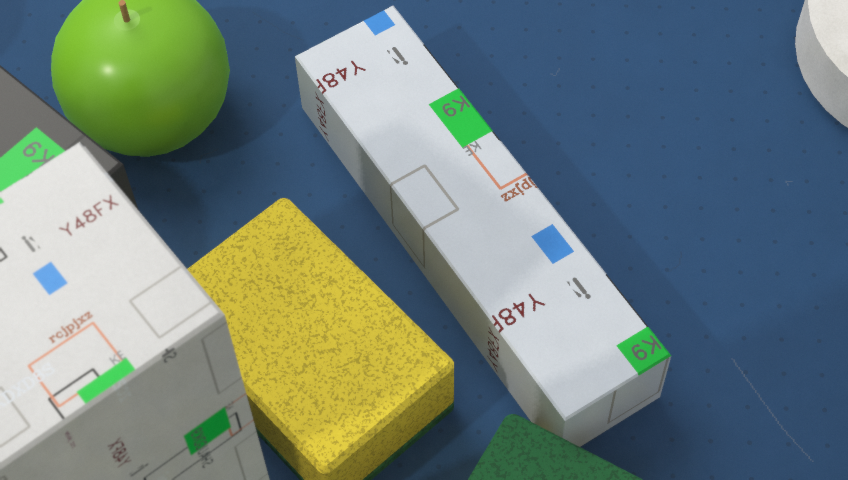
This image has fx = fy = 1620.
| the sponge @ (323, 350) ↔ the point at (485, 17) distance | 184 mm |
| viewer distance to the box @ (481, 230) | 579 mm |
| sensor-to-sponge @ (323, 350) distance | 555 mm |
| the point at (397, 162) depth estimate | 594 mm |
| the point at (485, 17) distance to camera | 671 mm |
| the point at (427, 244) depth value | 586 mm |
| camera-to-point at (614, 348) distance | 556 mm |
